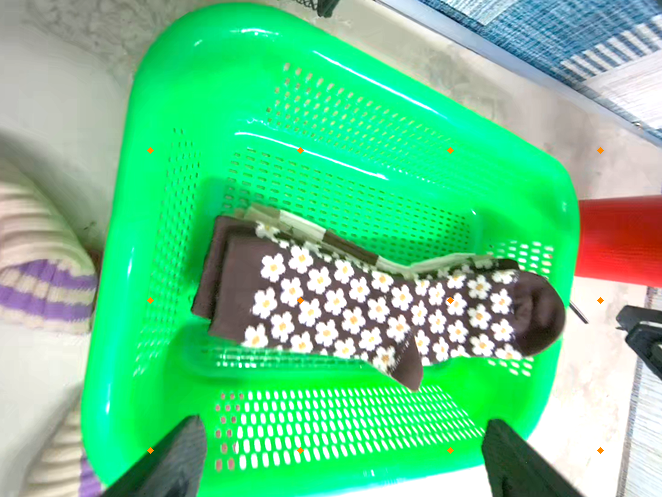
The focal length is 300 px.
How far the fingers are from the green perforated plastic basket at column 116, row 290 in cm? 12.0 centimetres
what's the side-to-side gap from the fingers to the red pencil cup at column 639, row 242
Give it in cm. Right by 33.1 centimetres
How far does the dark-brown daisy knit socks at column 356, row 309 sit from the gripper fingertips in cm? 16.0 centimetres
